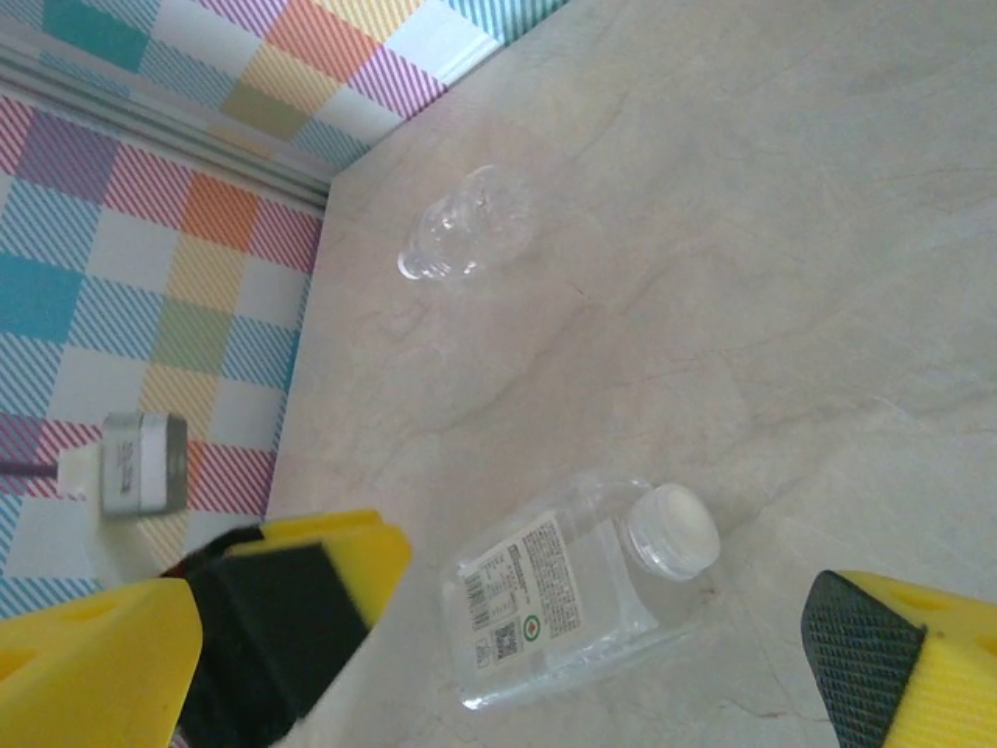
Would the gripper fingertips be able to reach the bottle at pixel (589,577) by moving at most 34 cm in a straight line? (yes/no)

yes

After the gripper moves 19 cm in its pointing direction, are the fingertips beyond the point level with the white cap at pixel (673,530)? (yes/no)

yes

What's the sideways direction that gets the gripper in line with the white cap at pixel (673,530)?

right

